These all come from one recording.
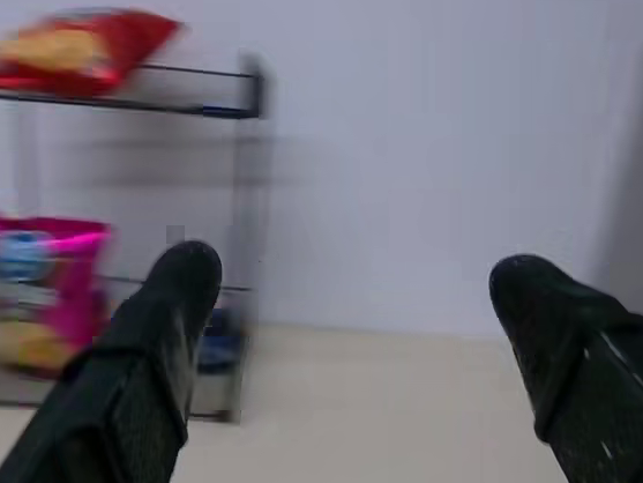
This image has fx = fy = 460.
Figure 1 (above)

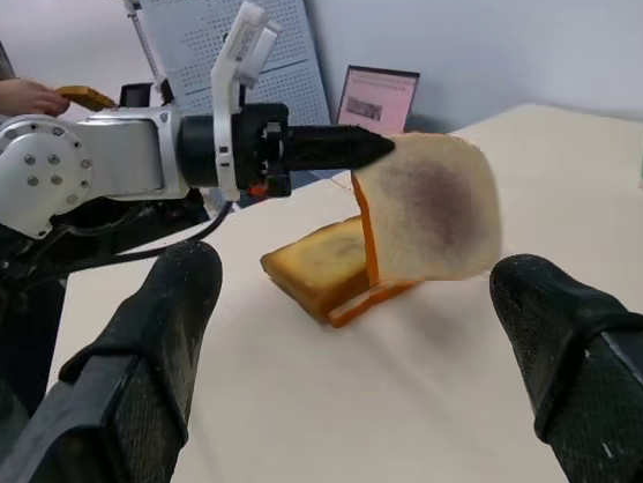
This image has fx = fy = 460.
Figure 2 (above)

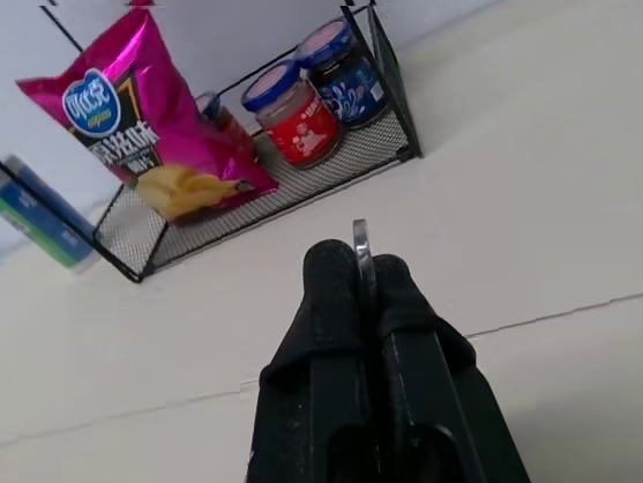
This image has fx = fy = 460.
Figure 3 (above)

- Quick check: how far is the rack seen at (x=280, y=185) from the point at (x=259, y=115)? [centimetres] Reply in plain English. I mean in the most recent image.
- Approximately 7.0 cm.
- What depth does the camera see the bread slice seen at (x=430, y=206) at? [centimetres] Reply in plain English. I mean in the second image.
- 33.5 cm, roughly.
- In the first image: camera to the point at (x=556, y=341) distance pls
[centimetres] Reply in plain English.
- Close to 8.0 cm.
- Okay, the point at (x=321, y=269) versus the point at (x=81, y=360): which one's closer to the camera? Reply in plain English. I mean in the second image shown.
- The point at (x=81, y=360) is nearer the lens.
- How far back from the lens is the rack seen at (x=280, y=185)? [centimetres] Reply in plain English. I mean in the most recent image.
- Estimated at 43.7 cm.
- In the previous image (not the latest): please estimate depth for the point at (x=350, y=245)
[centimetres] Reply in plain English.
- I'd say 45.7 cm.
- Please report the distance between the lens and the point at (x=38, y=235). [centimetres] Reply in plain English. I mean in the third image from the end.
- Around 42.7 cm.
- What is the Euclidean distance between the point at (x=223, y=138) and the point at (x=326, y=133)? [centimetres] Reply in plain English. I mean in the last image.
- Roughly 9.2 cm.
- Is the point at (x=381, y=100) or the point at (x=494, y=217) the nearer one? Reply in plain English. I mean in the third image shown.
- Should be the point at (x=494, y=217).
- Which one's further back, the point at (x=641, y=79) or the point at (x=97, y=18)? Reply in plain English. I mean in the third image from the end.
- The point at (x=641, y=79), by depth.
